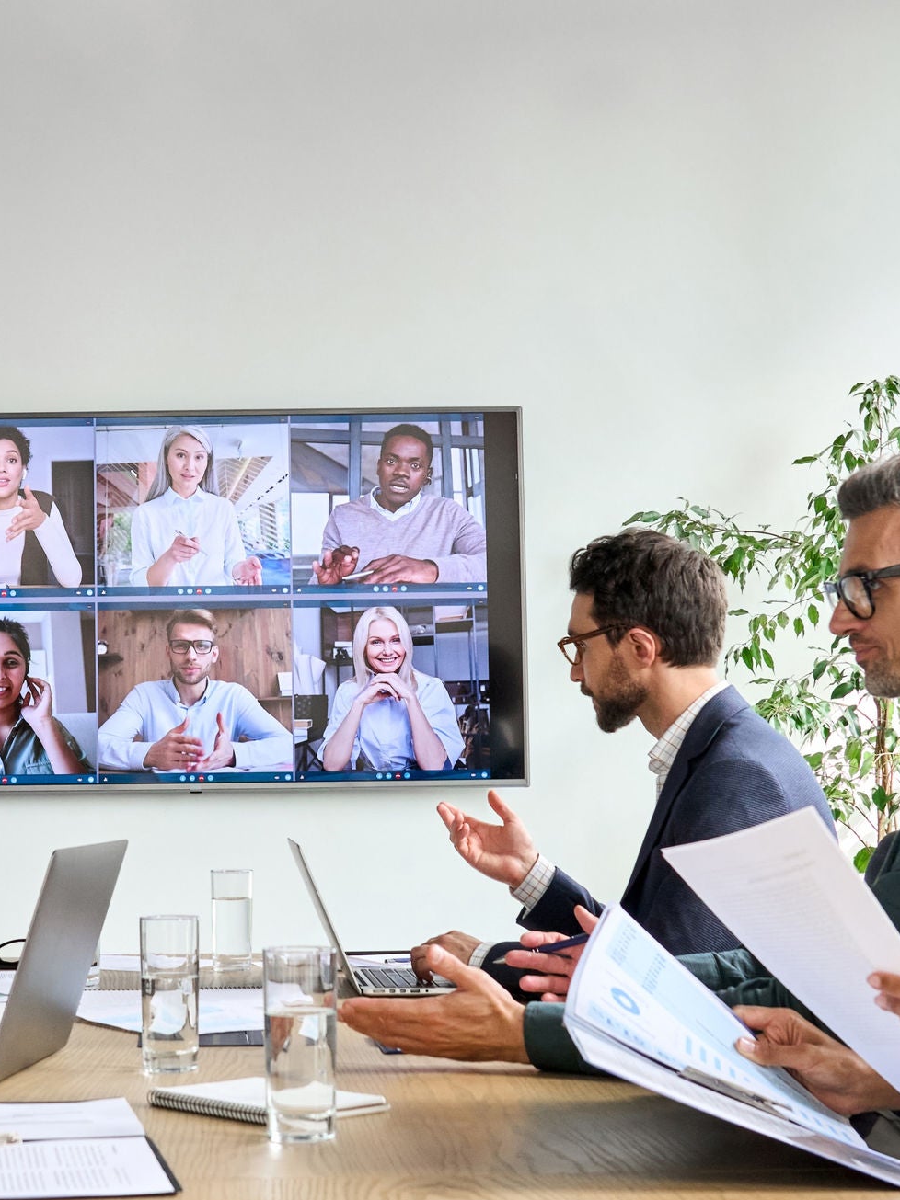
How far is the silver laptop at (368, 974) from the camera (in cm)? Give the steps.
Edge pixels: (286, 839), (450, 991)
Actual span: about 31.5 cm
Span in the image = sqrt((450 - 286)^2 + (991 - 839)^2) = 224 px
Focal length: about 1570 px
Distance = focal length * actual span / span in the image = 1570 * 31.5 / 224 = 220.8 cm
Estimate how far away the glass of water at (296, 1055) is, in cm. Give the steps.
Edge pixels: (298, 945), (303, 1141)
Actual span: about 16.7 cm
Span in the image = sqrt((303 - 298)^2 + (1141 - 945)^2) = 196 px
Distance = focal length * actual span / span in the image = 1570 * 16.7 / 196 = 133.8 cm
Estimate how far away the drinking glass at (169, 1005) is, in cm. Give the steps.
Edge pixels: (170, 914), (169, 1073)
Actual span: about 17.0 cm
Span in the image = sqrt((170 - 169)^2 + (1073 - 914)^2) = 159 px
Distance = focal length * actual span / span in the image = 1570 * 17.0 / 159 = 167.9 cm
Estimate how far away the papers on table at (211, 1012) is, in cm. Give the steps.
Edge pixels: (76, 1012), (263, 1010)
Actual span: about 24.9 cm
Span in the image = sqrt((263 - 76)^2 + (1012 - 1010)^2) = 187 px
Distance = focal length * actual span / span in the image = 1570 * 24.9 / 187 = 209.1 cm
